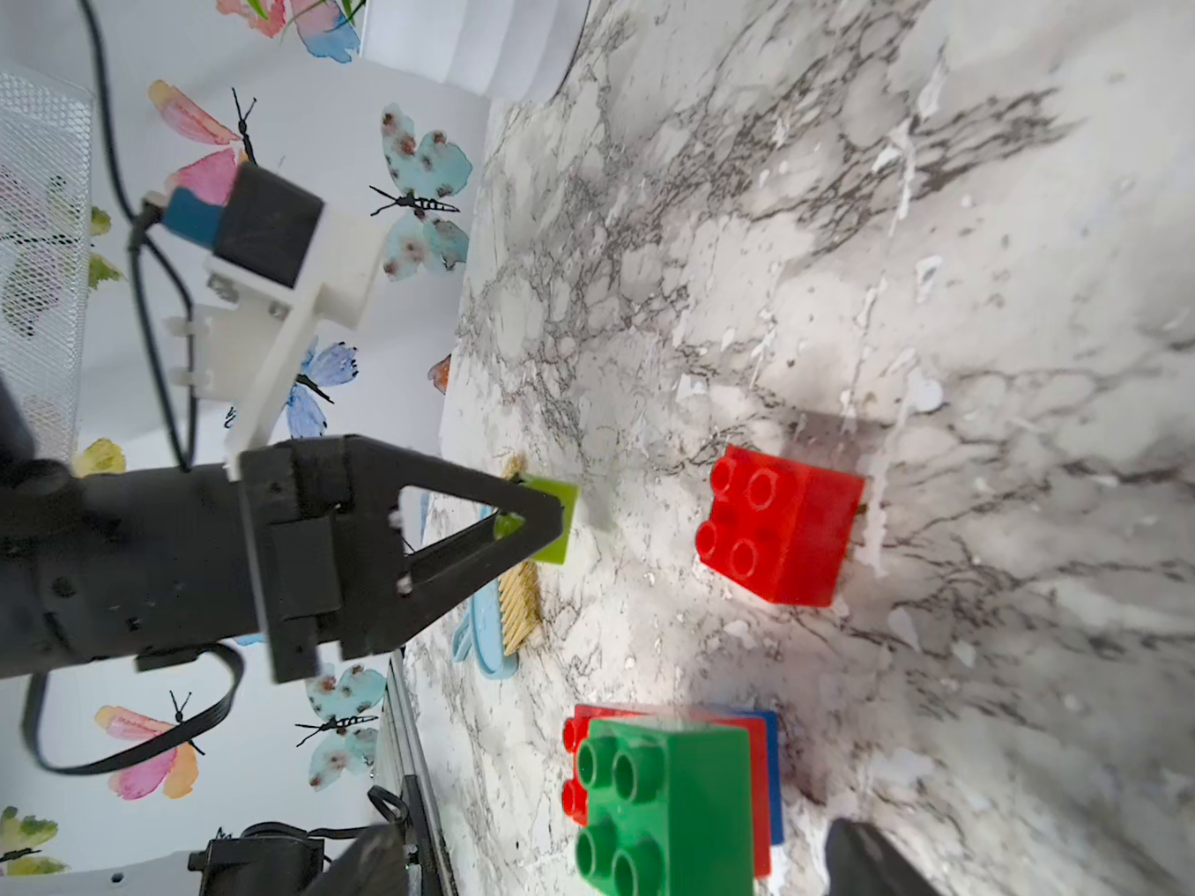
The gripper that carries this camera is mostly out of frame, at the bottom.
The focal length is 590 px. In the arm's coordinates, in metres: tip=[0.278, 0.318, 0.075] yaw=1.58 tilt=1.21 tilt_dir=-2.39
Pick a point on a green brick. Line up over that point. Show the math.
Green brick: at (664, 823)
Going straight down, the gripper lands at: (693, 852)
Offset right in the picture ≈ -0.003 m
Offset up in the picture ≈ 0.004 m
Picture right, in the arm's axes = (cos(yaw), sin(yaw)) = (cos(1.58), sin(1.58)) = (-0.009, 1.000)
Picture up, in the arm's axes = (-sin(yaw), cos(yaw)) = (-1.000, -0.009)
Move = offset right × picture right + offset up × picture up = -0.003 × (-0.009, 1.000) + 0.004 × (-1.000, -0.009) = (-0.004, -0.003) m
New position = tip + move = (0.278, 0.318) + (-0.004, -0.003) = (0.274, 0.315) m
Length of the move = √((-0.004)² + (-0.003)²) = 0.005 m
Lined up before the move (within 0.02 m)? 0.005 < 0.02, so yes
